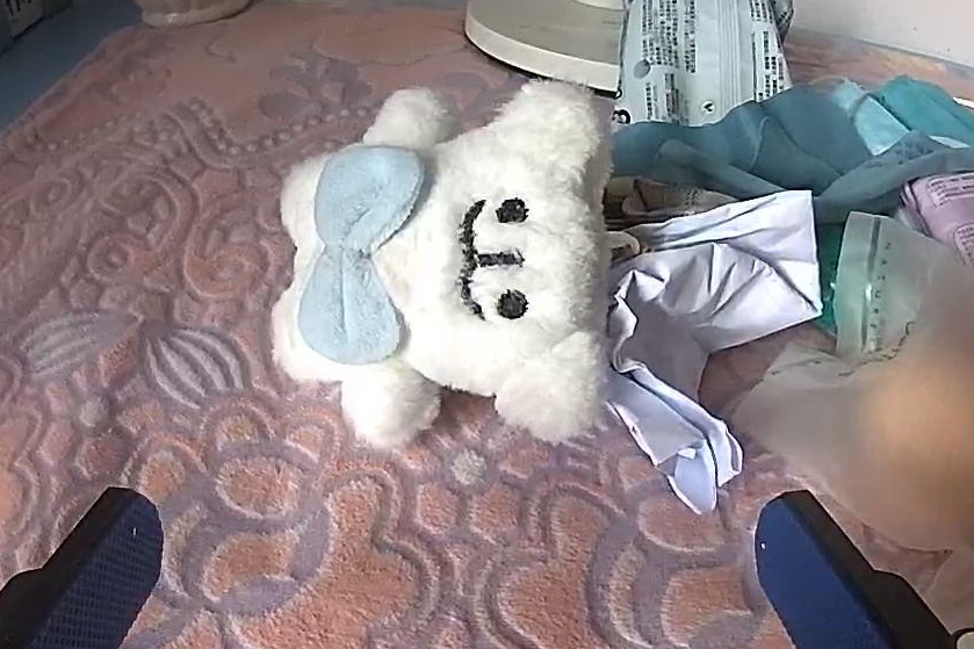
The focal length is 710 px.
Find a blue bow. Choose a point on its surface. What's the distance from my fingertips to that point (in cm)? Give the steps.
Where the fingertips would meet: at (451, 474), depth ≈ 13.1 cm
Blue bow: at (367, 197), depth ≈ 15.2 cm
Ahead = object depth - fingertip depth = 15.2 - 13.1 = 2.1 cm
Right of the fingertips ≈ -1.8 cm
Down from the fingertips ≈ -5.4 cm
Total distance = √(ahead² + right² + down²) = √(2.1² + (-1.8)² + (-5.4)²) = 6.1 cm
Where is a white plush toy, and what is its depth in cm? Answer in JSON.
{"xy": [451, 260], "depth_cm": 14.5}
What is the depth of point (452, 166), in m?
0.149
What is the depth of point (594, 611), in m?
0.136
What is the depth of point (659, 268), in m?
0.153
